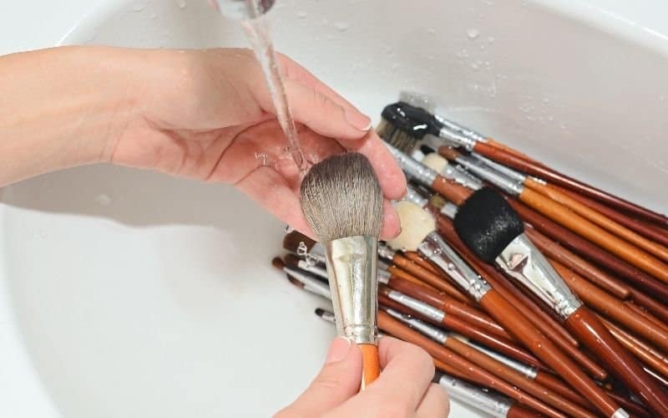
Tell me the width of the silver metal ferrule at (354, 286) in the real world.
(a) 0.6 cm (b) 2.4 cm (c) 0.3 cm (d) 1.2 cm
b

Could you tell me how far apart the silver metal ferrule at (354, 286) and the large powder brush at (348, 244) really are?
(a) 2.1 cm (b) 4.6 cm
a

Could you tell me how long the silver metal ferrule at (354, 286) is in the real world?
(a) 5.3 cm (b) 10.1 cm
a

